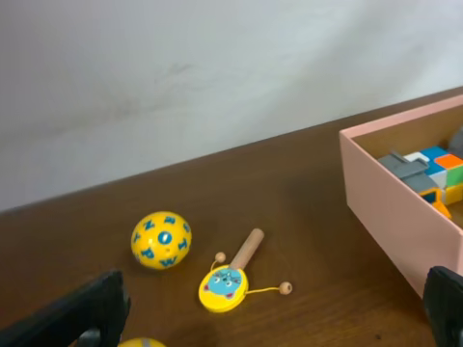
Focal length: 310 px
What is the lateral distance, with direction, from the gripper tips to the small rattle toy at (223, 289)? About 5.3 centimeters left, I think.
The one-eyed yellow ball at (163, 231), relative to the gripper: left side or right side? Left!
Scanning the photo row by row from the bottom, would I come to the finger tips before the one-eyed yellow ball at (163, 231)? Yes.
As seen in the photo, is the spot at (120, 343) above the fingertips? No.
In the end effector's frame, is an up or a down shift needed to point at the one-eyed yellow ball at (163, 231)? For pointing at the one-eyed yellow ball at (163, 231), the required vertical shift in the gripper frame is down.
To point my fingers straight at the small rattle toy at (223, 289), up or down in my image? Go down to aim at the small rattle toy at (223, 289).
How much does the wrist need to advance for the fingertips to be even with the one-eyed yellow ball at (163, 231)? About 20.3 centimeters along the axis.
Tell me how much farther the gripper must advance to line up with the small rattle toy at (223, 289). Still 15.6 centimeters.
